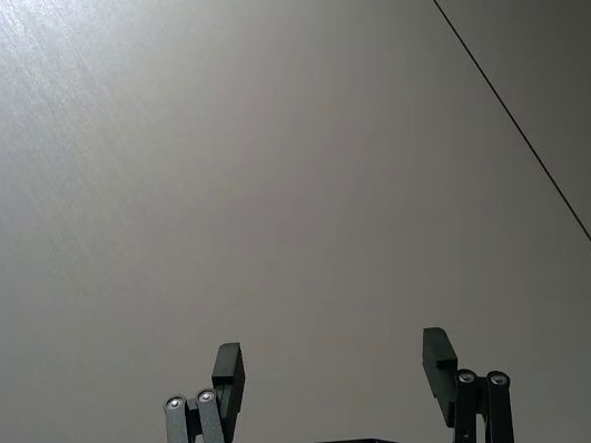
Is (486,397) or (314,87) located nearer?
(486,397)

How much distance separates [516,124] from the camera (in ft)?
1.901

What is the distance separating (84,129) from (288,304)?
228 mm

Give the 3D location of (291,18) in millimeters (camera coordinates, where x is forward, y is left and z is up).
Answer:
(494, 5, 233)

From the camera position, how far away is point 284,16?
491 millimetres

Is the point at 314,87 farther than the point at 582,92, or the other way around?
the point at 582,92

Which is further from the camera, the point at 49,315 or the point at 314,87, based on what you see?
the point at 314,87

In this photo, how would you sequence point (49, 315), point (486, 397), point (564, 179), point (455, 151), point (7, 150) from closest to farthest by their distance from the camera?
point (486, 397)
point (49, 315)
point (7, 150)
point (455, 151)
point (564, 179)

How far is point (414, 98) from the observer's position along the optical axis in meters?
0.524

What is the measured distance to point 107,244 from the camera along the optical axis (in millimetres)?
350

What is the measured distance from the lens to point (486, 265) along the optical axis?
0.483 m

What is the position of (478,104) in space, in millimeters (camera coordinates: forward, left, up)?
(564, -242, 155)

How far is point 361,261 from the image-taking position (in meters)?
0.428

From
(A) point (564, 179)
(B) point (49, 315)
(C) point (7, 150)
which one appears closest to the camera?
(B) point (49, 315)

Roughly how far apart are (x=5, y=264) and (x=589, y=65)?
0.841 metres

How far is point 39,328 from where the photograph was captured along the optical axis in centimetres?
31.7

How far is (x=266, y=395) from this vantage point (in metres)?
0.358

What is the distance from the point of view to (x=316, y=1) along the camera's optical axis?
0.517m

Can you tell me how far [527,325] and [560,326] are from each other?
5.3 cm

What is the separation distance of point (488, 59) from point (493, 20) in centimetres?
8.6

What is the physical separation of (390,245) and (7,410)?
33.6cm

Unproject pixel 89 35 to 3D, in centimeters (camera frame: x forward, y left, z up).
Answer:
(40.0, 18.8, 17.0)

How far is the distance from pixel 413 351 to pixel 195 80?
1.097 ft
